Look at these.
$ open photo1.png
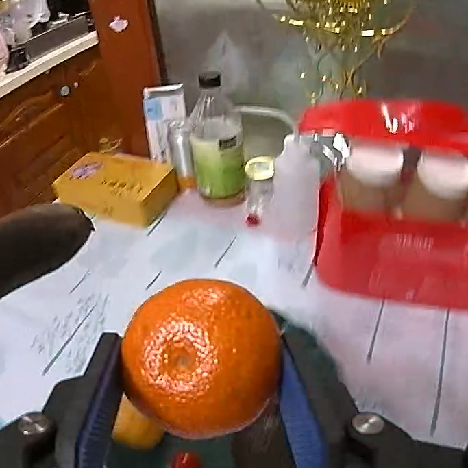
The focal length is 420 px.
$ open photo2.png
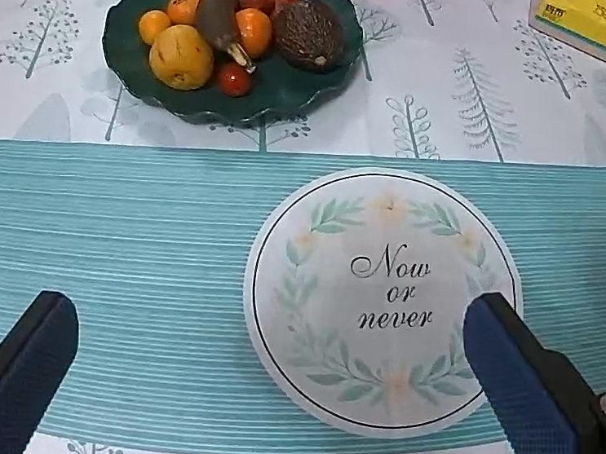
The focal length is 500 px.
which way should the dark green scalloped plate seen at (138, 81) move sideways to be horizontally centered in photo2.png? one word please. right
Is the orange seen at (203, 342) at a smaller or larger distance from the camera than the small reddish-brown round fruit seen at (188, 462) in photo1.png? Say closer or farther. closer
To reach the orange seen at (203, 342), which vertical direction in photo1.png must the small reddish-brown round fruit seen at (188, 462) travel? up
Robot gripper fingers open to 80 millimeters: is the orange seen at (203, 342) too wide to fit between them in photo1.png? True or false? false
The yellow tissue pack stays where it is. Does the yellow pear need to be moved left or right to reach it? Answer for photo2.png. right
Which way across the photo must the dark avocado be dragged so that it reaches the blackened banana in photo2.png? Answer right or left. left
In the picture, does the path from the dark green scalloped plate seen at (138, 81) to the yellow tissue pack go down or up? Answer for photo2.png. up
